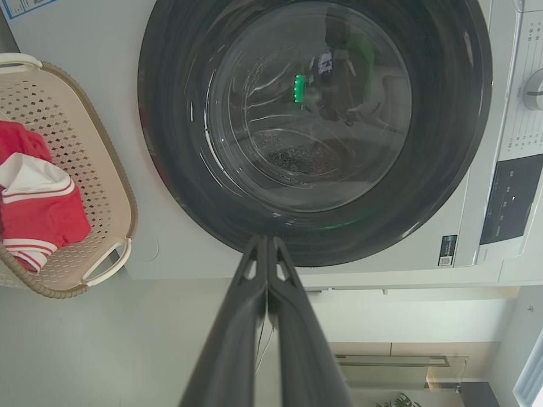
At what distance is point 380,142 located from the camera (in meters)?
0.43

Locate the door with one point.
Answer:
(315, 124)

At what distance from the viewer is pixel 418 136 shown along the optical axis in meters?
0.39

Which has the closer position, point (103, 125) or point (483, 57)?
point (483, 57)

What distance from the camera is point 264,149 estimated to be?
18.95 inches

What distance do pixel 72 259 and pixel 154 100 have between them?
0.879 feet

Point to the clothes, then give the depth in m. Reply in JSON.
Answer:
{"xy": [21, 193], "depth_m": 0.322}

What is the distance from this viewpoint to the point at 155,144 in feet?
1.42

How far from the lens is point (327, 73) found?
431 millimetres

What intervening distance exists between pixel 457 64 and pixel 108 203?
533 mm

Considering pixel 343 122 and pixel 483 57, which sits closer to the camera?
pixel 483 57

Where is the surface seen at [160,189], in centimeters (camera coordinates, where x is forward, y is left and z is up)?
(50.1, 20.1, 2.4)

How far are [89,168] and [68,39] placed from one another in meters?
0.19

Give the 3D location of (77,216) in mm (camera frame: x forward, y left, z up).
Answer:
(397, 283, -20)

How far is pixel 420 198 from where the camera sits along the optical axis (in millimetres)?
402

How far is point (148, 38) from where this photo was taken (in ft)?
1.24

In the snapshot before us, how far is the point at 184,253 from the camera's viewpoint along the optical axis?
56.1 centimetres

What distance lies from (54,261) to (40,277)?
0.114 ft
